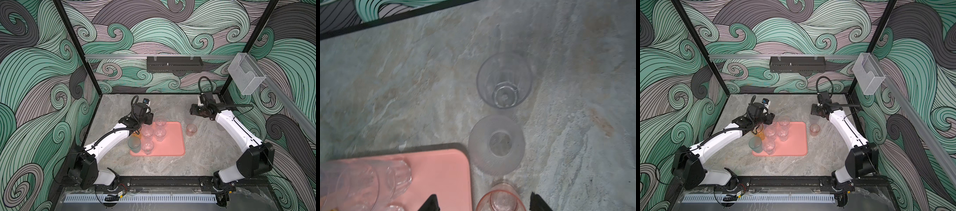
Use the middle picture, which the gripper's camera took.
grip width for the frosted tumbler at pixel x=495, y=145 - 11.5 cm
the desk at pixel x=586, y=124 camera range - 28.2 cm
the frosted tumbler at pixel x=495, y=145 depth estimate - 30.2 cm
